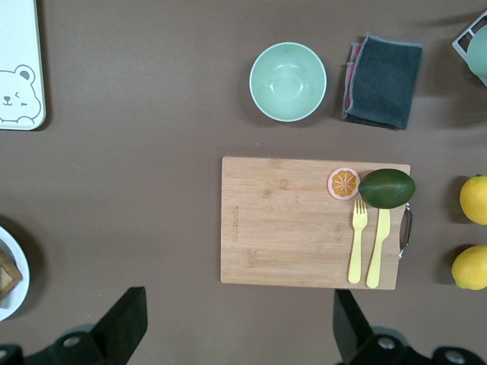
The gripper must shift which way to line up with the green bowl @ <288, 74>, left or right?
right
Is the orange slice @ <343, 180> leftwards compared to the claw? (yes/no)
no
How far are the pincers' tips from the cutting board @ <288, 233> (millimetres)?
421 millimetres
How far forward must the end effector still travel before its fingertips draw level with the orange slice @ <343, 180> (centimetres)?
39.5 centimetres
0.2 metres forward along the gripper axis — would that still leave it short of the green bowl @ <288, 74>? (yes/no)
yes
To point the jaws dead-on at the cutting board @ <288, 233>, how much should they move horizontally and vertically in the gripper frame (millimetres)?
right 60 millimetres and down 84 millimetres
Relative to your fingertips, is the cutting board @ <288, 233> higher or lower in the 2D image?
higher
